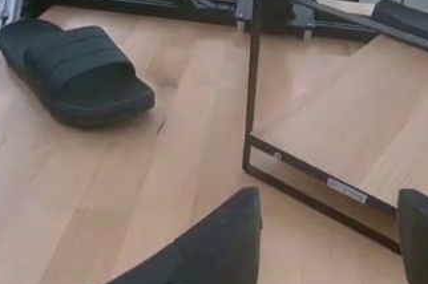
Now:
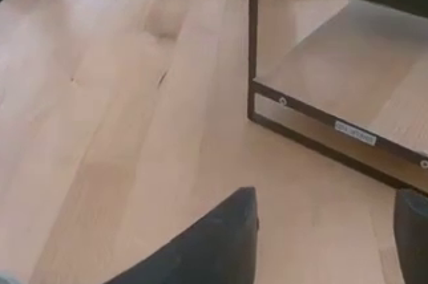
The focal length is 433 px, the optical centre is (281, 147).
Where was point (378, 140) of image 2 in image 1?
[368, 198]
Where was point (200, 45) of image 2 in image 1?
[199, 95]
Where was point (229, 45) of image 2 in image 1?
[227, 96]
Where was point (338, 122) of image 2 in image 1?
[330, 179]
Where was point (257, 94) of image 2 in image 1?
[253, 147]
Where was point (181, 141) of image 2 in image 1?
[176, 190]
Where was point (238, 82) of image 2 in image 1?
[235, 134]
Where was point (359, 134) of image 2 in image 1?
[350, 192]
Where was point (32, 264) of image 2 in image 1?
out of view
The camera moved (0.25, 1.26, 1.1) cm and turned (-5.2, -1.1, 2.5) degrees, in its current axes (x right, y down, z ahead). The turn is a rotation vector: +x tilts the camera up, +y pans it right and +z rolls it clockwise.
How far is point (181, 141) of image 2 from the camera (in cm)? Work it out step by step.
Same point in image 1: (176, 190)
Lens distortion: small
Corrected for the turn = (176, 190) rotated by (5.2, 1.1, -2.5) degrees = (186, 155)
Shift in y = 155 - 141 = 14 px
Pixels from centre = 155 - 147 = 8 px
Depth = (focal length · move down - pixels from centre · move ahead) / shift = (433 · 1.26 - 8 · 1.1) / 14 = (545.58 - 8.8) / 14 = 536.78 / 14 = 38.3 cm
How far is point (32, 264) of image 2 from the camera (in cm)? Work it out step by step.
Same point in image 1: out of view, so can't triangulate
Depth ≈ 28.6 cm
